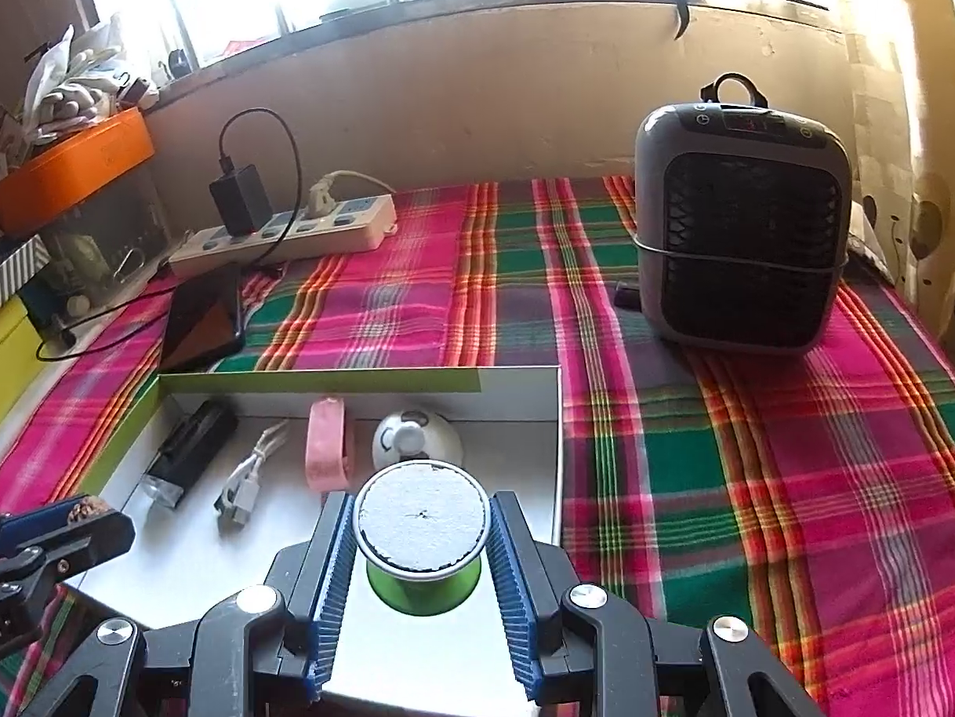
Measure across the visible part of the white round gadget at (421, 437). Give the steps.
Physical span: about 4.0 cm
Endpoints: (371, 440), (458, 436)
Span in the image = sqrt((458 - 371)^2 + (440 - 436)^2) = 87 px
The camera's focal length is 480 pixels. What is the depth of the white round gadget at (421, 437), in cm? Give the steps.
Distance from the camera = focal length * physical span / span in the image = 480 * 4.0 / 87 = 22.1 cm
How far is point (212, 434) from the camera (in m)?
0.255
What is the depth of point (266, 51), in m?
0.461
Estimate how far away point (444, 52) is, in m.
0.432
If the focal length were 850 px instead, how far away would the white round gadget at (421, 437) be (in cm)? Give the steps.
Distance from the camera = focal length * physical span / span in the image = 850 * 4.0 / 87 = 39.1 cm
